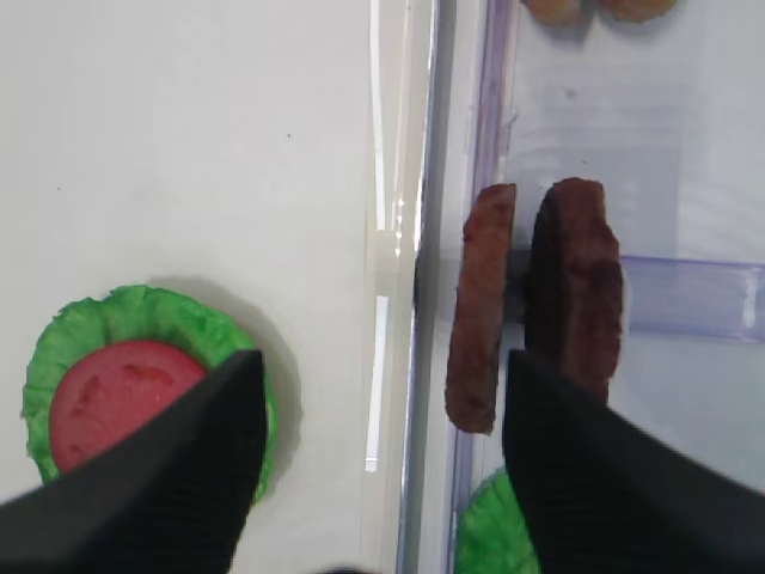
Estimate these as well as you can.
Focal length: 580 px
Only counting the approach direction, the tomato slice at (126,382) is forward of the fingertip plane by 0.11 m.
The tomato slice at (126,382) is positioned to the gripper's left.
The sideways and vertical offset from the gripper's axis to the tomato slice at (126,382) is 0.11 m to the left and 0.07 m down.
